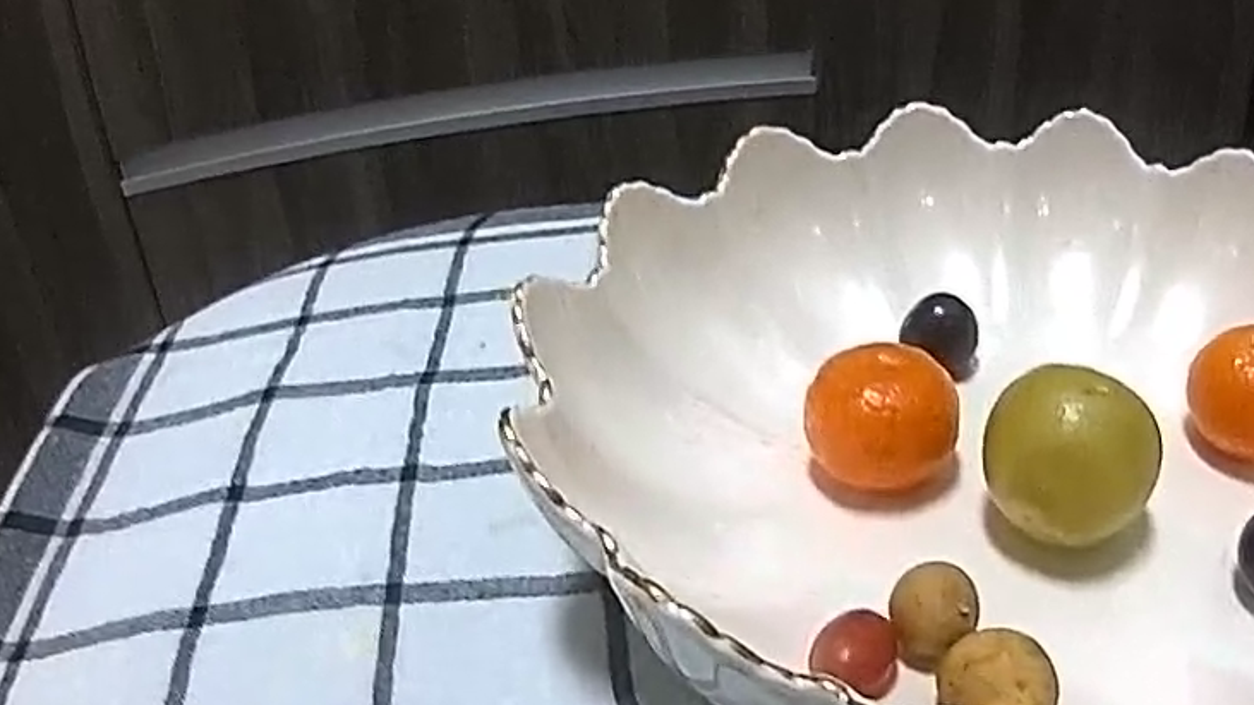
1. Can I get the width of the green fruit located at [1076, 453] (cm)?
4.6
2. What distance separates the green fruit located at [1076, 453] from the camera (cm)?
25.0
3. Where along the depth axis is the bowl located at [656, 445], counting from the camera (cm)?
29.3
